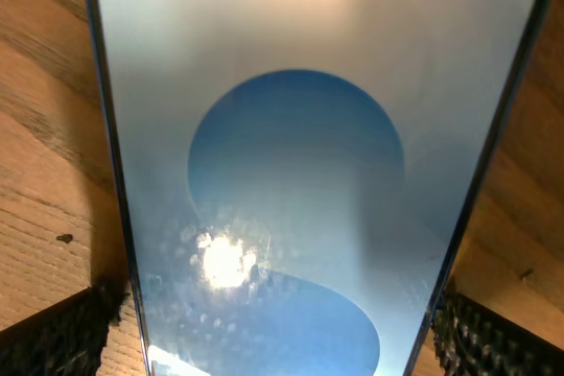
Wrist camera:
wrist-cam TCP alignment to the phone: right: 7 mm / up: 55 mm
